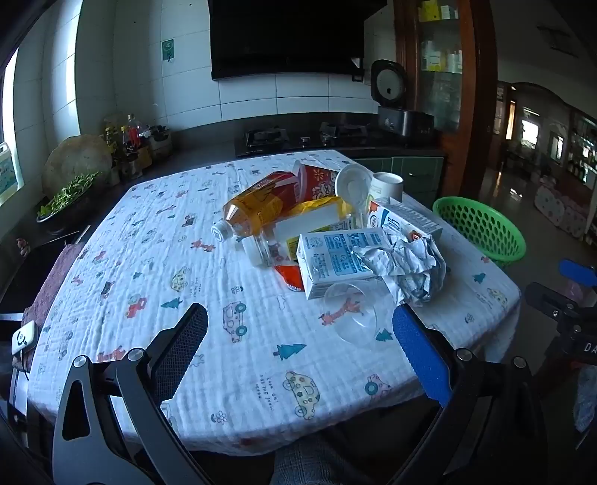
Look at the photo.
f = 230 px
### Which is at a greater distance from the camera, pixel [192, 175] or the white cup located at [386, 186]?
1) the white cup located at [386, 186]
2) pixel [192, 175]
2

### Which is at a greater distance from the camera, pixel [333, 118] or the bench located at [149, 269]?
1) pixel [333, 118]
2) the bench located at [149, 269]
1

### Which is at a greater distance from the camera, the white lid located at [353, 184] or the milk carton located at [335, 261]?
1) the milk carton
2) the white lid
2

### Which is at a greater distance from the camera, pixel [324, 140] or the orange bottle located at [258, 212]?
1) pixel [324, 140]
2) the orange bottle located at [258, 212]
1

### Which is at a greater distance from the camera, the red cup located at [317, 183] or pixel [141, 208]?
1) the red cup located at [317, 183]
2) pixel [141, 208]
2

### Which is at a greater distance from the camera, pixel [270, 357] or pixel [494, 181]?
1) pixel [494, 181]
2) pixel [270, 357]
1

